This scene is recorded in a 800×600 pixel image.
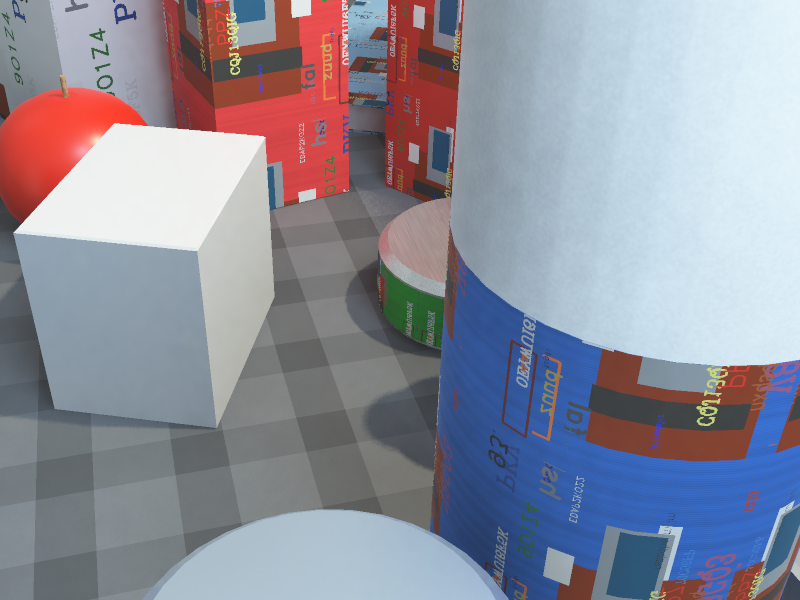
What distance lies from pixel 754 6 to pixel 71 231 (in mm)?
260

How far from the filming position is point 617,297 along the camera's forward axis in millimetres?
159

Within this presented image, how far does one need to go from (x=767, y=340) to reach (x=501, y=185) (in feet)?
0.17

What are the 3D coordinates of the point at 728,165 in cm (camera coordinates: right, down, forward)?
(4.8, -2.0, 14.1)

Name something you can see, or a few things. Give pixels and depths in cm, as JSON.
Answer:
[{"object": "box", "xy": [151, 273], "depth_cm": 33.4}]

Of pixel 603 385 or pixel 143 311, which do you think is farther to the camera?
pixel 143 311

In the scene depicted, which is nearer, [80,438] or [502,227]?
[502,227]

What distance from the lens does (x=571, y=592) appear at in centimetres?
20.0

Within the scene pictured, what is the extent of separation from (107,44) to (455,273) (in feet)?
1.28

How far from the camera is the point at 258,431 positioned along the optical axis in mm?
372

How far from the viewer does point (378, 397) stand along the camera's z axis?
0.39 metres

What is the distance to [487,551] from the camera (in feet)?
0.69

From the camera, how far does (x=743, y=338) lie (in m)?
0.16

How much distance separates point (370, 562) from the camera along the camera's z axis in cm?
18.2

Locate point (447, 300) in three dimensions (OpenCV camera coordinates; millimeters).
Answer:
(10, 0, 203)

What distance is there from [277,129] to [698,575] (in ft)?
1.14

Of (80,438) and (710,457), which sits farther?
(80,438)

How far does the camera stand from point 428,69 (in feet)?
1.58
